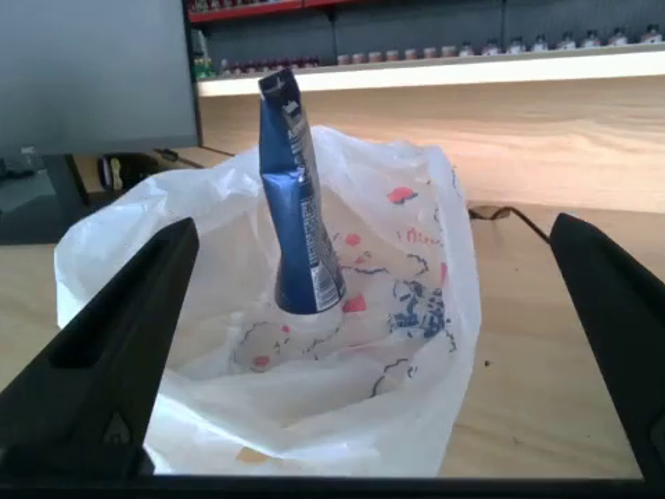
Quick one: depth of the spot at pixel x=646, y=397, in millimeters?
Estimated at 81 mm.
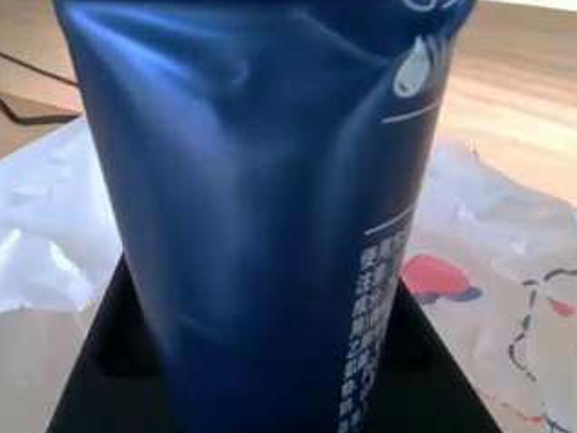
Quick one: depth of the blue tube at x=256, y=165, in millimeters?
Estimated at 50 mm.
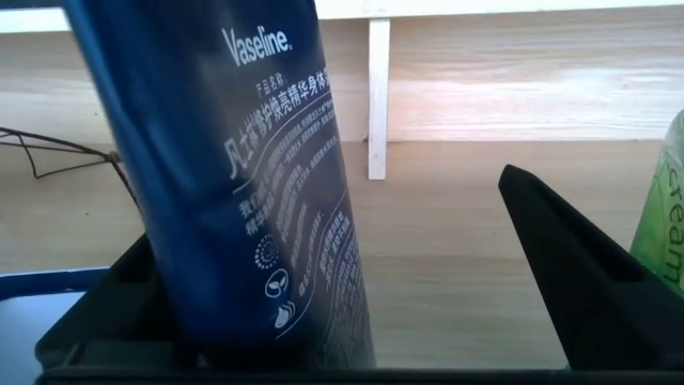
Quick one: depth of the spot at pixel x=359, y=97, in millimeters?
Estimated at 424 mm.
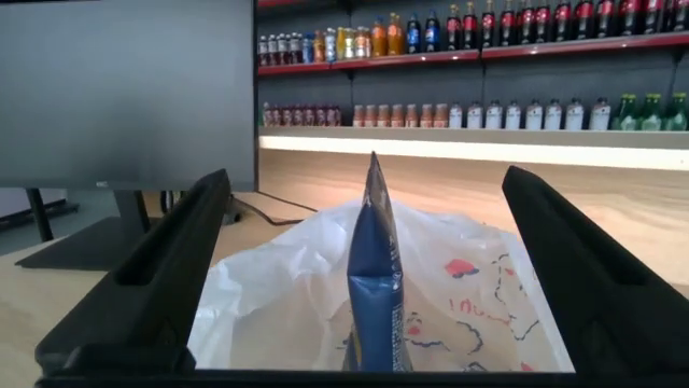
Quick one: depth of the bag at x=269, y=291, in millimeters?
Estimated at 226 mm.
